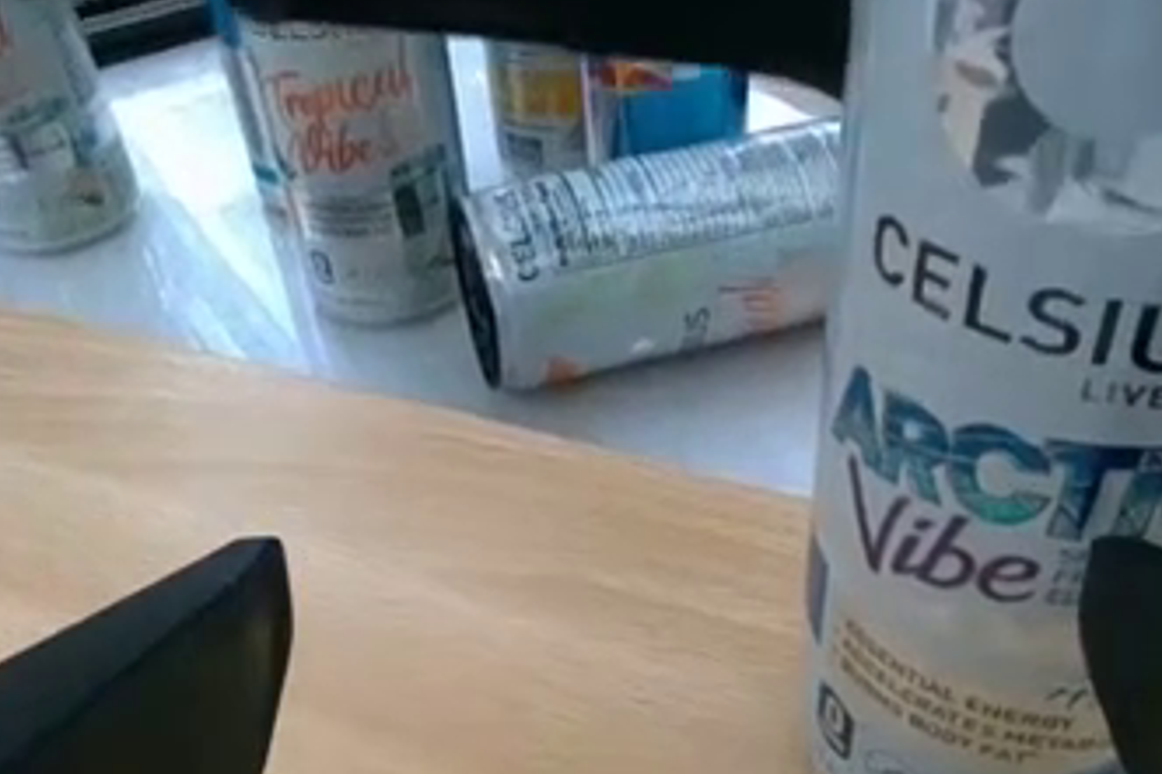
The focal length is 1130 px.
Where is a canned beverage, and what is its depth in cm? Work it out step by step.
Position in the image: (358, 85)
Edge pixels: (283, 181), (457, 138)
Apparent size = √((457 - 283)² + (181 - 138)²) = 179 px
Actual size ≈ 5.2 cm
Depth = focal length · actual size / apparent size = 1130 · 5.2 / 179 = 32.8 cm
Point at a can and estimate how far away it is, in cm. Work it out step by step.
Position in the image: (645, 257)
Edge pixels: (640, 160), (677, 353)
Apparent size = √((677 - 640)² + (353 - 160)²) = 197 px
Actual size ≈ 5.3 cm
Depth = focal length · actual size / apparent size = 1130 · 5.3 / 197 = 30.4 cm
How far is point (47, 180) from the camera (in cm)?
39.0
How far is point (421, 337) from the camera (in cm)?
35.1
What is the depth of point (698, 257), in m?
0.30
